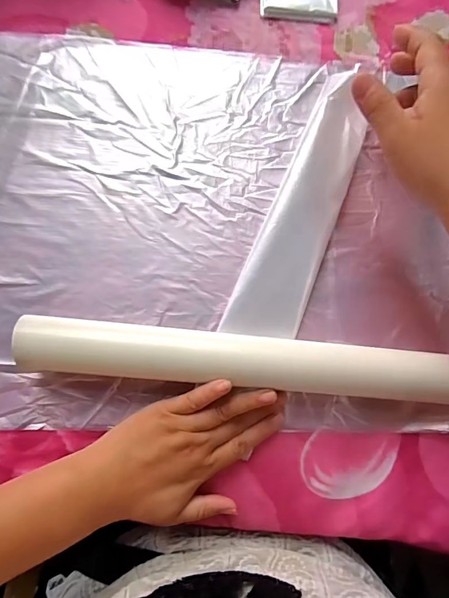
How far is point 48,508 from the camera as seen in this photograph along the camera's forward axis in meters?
0.246

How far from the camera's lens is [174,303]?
1.098ft

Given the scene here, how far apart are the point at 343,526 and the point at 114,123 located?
1.234 feet

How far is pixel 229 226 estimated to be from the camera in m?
0.346

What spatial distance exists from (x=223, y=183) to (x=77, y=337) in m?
0.168

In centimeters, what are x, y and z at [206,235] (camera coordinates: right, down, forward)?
(-1.3, -4.6, 34.5)

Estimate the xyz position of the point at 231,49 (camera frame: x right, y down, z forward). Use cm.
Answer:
(0.9, -19.8, 37.3)

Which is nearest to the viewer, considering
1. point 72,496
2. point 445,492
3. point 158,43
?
point 72,496

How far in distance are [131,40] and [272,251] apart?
0.674 ft

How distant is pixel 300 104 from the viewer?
0.365 m

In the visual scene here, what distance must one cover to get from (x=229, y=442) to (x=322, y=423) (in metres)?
0.079

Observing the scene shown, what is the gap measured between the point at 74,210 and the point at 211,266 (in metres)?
0.115

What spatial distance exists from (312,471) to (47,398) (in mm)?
219

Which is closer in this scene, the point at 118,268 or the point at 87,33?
the point at 118,268

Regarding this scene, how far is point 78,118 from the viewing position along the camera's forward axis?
36.1 centimetres

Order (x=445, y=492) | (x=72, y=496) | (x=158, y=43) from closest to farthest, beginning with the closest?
(x=72, y=496) < (x=445, y=492) < (x=158, y=43)

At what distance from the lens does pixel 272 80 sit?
367 mm

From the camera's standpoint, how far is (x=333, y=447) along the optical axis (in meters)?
0.310

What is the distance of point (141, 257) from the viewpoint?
34.0cm

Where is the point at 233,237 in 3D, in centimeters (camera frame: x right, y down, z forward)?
(1.0, -4.5, 34.5)

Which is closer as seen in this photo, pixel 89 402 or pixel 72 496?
pixel 72 496

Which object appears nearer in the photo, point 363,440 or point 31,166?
point 363,440

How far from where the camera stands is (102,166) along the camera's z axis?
354mm
